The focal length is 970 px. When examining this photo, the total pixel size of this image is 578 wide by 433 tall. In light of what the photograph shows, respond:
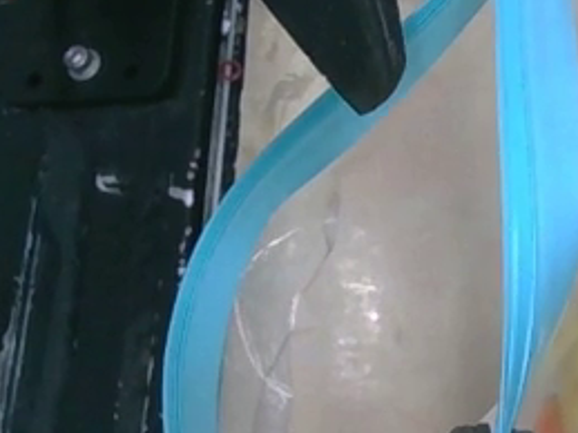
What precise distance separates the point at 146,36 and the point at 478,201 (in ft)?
0.48

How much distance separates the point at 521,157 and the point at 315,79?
23.7 cm

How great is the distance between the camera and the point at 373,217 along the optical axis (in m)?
0.34

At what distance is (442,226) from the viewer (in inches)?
13.18

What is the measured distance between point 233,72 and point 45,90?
73mm

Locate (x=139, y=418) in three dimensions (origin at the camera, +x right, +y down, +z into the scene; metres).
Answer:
(-0.048, 0.069, 0.350)

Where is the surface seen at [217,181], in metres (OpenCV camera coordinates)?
(-0.024, -0.013, 0.371)

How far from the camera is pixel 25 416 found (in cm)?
36.3

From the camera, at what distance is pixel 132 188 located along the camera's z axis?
382 mm

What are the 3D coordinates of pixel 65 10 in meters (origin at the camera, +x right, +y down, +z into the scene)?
(-0.085, -0.082, 0.411)

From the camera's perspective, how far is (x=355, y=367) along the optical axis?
13.00 inches

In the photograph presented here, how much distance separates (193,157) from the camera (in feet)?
1.24

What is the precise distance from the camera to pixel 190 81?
388 millimetres

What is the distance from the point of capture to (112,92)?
391 millimetres

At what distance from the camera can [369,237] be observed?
13.55 inches
